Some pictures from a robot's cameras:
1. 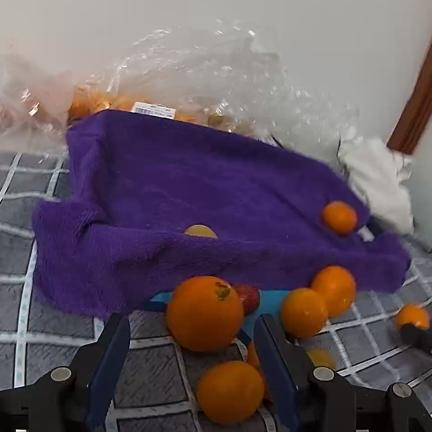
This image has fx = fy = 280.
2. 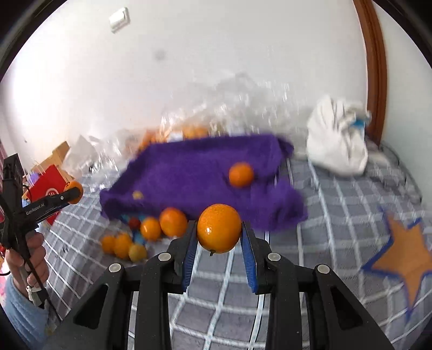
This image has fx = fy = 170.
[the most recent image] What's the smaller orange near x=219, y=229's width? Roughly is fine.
0.03 m
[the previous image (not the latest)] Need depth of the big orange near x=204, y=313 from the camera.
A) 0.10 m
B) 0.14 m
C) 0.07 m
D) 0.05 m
B) 0.14 m
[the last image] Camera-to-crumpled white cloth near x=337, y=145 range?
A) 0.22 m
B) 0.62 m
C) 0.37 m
A) 0.22 m
